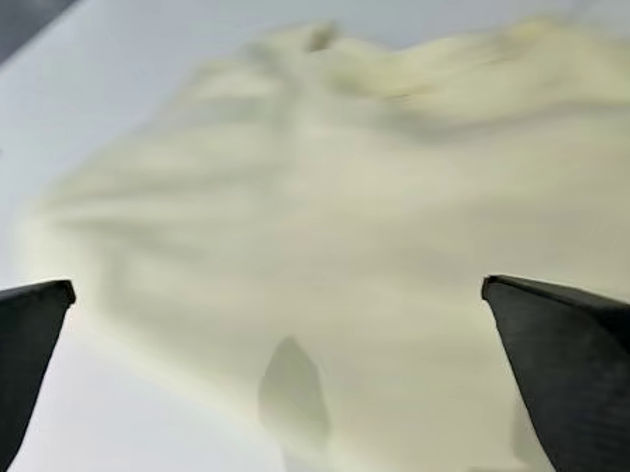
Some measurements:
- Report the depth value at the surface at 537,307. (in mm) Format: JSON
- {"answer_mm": 80}
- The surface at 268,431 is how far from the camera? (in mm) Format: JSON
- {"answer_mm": 155}
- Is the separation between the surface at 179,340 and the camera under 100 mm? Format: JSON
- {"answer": false}
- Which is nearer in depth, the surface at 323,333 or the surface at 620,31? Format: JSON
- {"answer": "surface at 323,333"}
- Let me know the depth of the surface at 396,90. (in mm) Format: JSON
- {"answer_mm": 289}
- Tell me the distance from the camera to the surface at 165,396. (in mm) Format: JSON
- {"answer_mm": 179}
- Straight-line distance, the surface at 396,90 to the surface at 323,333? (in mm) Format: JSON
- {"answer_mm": 181}
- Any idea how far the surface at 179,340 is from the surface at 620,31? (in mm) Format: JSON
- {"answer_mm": 292}
